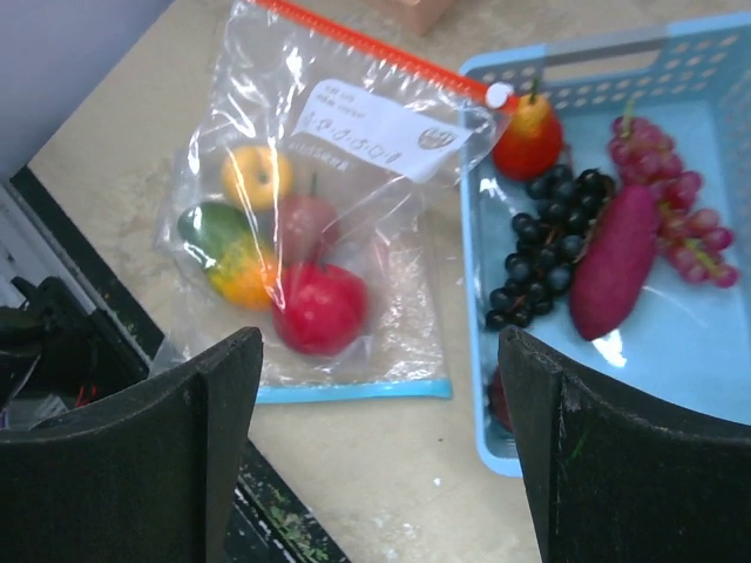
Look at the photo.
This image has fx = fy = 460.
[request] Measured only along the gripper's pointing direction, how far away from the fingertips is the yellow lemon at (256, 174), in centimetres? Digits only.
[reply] 23.6
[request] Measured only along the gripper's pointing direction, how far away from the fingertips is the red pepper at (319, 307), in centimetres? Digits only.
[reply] 12.1
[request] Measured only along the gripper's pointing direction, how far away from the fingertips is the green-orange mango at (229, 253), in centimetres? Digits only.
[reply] 18.0
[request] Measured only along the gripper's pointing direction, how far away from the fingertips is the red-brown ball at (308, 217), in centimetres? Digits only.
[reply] 20.1
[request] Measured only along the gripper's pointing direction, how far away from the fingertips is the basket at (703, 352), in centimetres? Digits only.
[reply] 9.4
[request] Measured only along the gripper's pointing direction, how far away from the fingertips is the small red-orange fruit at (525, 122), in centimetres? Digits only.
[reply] 22.3
